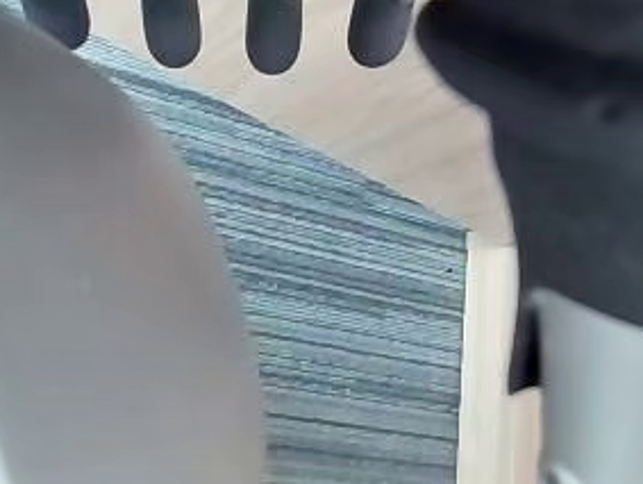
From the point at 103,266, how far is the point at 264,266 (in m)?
0.54

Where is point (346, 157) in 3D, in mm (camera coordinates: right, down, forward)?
(20, -71, 568)

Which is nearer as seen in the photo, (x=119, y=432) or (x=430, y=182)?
(x=119, y=432)

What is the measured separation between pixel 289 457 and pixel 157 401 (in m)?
0.55

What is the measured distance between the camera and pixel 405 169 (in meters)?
0.56

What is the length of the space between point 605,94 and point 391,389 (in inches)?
24.07

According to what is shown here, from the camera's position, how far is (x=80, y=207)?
5.9 centimetres

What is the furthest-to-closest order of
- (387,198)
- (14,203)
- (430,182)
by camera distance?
(387,198) → (430,182) → (14,203)

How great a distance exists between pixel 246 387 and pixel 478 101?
38 mm

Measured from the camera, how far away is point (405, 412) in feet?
2.11

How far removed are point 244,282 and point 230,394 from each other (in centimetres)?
51.7

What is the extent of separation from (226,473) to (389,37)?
0.368ft

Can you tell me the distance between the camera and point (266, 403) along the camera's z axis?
579 millimetres

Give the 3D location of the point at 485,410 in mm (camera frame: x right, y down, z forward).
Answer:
(144, 147, 647)

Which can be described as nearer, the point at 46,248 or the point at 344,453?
the point at 46,248

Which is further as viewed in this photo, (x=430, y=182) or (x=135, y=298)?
(x=430, y=182)

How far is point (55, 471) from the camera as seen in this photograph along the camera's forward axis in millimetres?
51

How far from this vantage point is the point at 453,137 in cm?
48.6

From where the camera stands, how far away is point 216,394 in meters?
0.07

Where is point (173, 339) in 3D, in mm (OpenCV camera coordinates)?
(-14, 9, 64)

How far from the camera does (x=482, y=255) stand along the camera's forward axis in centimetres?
68.5

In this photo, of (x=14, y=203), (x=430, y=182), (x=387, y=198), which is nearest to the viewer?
(x=14, y=203)

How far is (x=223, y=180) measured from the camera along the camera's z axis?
0.59 meters
